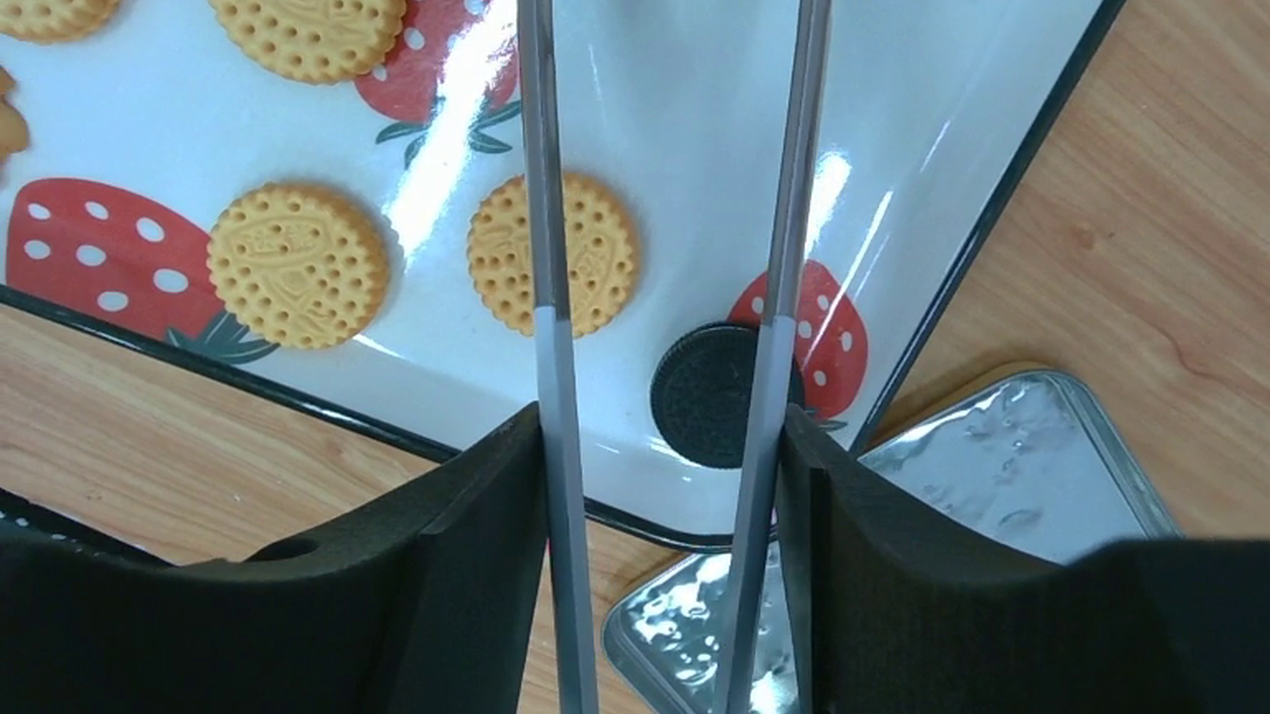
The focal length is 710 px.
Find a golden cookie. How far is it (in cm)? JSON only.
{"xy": [299, 258], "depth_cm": 19.7}
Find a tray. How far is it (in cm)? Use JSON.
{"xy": [973, 14], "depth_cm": 18.7}
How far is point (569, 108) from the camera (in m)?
0.194
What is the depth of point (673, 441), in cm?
21.7
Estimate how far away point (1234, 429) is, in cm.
23.4
